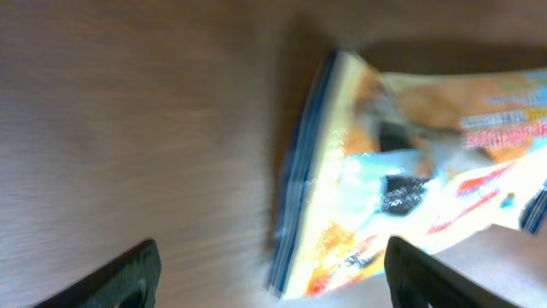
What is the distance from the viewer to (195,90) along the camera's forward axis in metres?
0.113

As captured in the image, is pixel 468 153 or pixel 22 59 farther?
pixel 468 153

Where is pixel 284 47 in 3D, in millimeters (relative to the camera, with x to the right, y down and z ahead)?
(4, -45, 117)

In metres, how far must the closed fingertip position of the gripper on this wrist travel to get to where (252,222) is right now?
0.059

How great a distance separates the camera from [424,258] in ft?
0.253

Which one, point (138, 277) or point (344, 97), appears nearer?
point (138, 277)

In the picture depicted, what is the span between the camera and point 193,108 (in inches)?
4.54

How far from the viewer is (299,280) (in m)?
0.148

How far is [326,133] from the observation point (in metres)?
0.115

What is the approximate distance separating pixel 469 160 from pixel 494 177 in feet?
0.103

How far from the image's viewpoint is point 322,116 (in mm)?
115

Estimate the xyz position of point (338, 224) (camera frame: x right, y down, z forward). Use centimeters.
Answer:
(3.0, 3.3, 13.1)

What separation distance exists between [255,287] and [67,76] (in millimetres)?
151

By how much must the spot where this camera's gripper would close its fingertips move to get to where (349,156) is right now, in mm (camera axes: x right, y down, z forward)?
(32, -33, 20)

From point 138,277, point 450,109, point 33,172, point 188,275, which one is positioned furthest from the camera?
point 188,275

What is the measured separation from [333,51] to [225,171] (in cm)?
7.5

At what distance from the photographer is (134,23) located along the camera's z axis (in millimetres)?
96

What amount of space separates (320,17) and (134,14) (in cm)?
7.2

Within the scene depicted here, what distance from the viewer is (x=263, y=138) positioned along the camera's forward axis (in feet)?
0.435

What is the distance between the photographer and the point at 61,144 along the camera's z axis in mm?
104

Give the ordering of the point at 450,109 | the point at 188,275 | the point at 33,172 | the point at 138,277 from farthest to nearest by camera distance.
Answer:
the point at 188,275
the point at 450,109
the point at 33,172
the point at 138,277

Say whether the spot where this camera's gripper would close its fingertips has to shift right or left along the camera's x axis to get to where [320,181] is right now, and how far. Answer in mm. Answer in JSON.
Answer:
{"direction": "right", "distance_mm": 22}

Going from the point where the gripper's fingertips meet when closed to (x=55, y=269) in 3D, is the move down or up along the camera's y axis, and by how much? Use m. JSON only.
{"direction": "down", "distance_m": 0.019}

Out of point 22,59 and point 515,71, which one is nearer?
point 22,59

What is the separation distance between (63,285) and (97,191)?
5.4cm

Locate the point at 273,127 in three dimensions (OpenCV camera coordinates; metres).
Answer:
(-0.001, -0.013, 0.132)

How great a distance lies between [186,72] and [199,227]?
7.7cm
